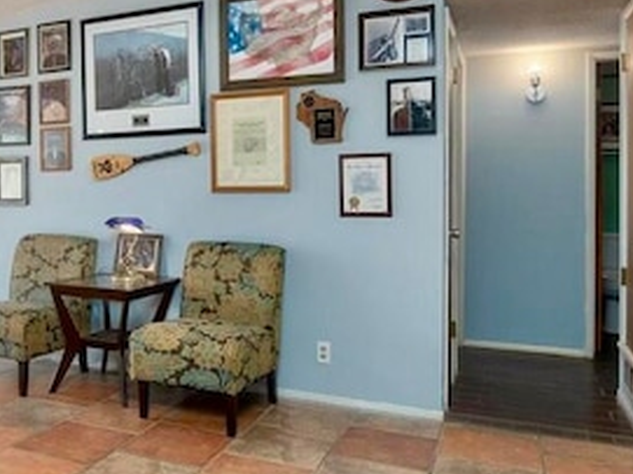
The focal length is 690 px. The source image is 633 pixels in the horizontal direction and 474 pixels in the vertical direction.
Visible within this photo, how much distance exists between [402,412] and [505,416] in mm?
500

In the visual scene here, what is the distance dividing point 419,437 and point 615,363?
7.54ft

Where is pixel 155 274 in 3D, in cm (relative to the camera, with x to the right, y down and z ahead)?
(-100, 23, 414)

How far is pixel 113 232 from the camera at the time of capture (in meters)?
4.41

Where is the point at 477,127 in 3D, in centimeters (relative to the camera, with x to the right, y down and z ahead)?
(115, -85, 564)

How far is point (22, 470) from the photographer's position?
276 centimetres

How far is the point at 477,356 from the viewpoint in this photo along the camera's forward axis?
5.35m

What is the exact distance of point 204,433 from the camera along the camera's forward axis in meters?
3.38

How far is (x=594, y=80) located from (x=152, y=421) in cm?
393

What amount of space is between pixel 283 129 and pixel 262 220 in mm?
541

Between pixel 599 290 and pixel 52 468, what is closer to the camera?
pixel 52 468

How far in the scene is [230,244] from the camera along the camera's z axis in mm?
4014

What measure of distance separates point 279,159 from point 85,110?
143cm

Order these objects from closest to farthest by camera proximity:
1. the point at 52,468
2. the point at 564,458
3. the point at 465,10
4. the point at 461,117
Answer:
the point at 52,468
the point at 564,458
the point at 465,10
the point at 461,117

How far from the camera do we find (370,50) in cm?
381

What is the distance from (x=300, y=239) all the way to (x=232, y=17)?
1.36 m

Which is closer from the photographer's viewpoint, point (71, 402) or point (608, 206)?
point (71, 402)

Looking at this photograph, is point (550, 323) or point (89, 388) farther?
point (550, 323)

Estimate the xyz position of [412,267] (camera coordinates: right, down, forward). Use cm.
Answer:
(46, 15, 387)

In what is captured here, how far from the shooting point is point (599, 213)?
5493 mm

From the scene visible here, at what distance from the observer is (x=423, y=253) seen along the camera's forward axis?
3847 millimetres

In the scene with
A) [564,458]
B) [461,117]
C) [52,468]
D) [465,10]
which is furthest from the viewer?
[461,117]

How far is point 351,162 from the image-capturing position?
12.7 ft
